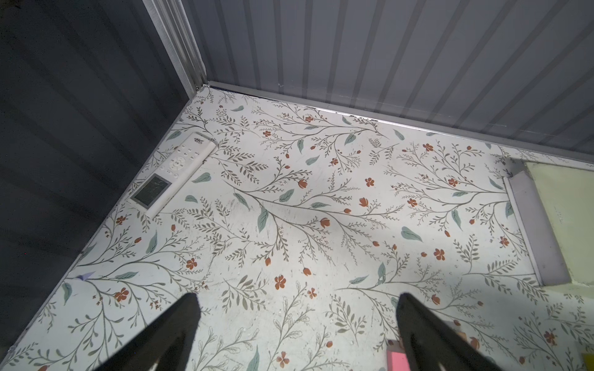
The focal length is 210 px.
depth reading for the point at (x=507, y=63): 34 cm
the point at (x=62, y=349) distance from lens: 25 cm
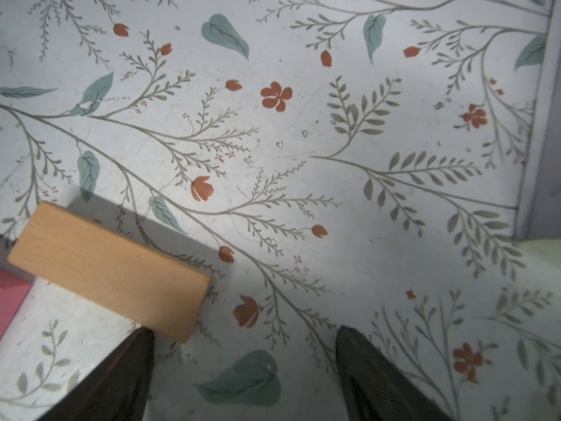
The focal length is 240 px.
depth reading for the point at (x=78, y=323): 9 cm
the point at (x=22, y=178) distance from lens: 9 cm
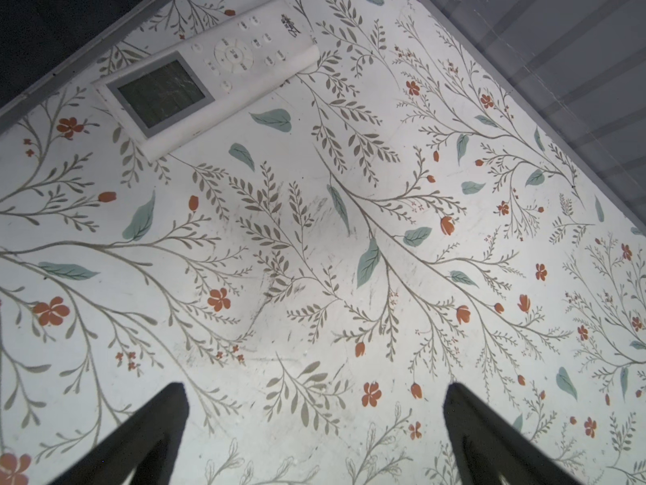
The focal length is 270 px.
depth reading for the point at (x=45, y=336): 15 cm
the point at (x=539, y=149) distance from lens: 31 cm
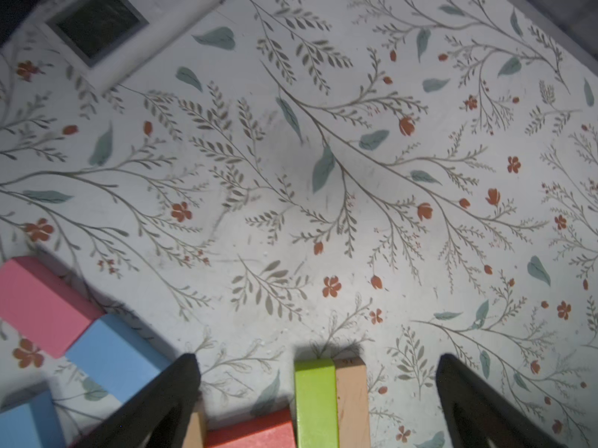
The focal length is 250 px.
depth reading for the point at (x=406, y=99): 22 cm
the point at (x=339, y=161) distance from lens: 21 cm
